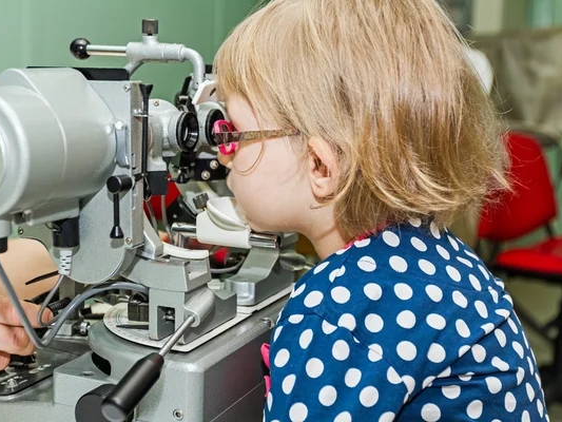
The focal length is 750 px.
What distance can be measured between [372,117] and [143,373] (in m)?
0.35

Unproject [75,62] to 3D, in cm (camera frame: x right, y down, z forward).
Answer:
(-41, -29, 147)

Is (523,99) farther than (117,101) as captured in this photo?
Yes

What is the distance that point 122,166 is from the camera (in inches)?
28.6

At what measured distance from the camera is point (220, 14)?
2.05 meters

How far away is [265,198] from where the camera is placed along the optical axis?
881 mm

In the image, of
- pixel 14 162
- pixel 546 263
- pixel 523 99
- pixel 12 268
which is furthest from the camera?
pixel 523 99

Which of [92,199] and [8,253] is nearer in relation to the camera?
[92,199]

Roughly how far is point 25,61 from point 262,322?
74 cm

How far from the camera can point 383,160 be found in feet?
2.63

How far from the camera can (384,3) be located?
2.73ft

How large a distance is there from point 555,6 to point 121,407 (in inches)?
143

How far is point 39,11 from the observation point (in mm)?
1354

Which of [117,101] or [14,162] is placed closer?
[14,162]

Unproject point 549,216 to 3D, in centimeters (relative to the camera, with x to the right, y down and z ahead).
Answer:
(103, 2, 288)

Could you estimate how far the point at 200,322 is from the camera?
80 centimetres

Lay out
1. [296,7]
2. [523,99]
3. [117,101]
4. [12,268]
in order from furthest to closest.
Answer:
[523,99], [12,268], [296,7], [117,101]

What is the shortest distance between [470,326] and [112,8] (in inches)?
43.7

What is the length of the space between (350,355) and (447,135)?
11.1 inches

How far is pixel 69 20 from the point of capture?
1.44 meters

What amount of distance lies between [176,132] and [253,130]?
0.32 feet

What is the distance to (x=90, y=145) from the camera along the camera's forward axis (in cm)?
68

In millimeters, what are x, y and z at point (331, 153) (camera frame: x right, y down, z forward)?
(56, -63, 822)
